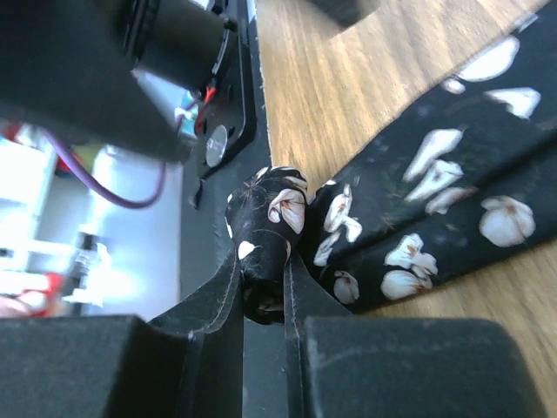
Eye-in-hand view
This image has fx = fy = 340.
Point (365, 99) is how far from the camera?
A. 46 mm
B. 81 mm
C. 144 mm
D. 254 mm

C.

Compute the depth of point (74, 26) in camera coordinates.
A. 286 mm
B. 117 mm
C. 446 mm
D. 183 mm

B.

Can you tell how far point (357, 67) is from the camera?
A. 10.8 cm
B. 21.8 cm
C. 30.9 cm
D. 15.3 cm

D.

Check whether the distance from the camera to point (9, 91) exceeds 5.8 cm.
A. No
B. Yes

B.

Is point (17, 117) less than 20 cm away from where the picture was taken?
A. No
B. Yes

B.

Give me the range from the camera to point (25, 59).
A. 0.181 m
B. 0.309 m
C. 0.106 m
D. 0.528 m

C.

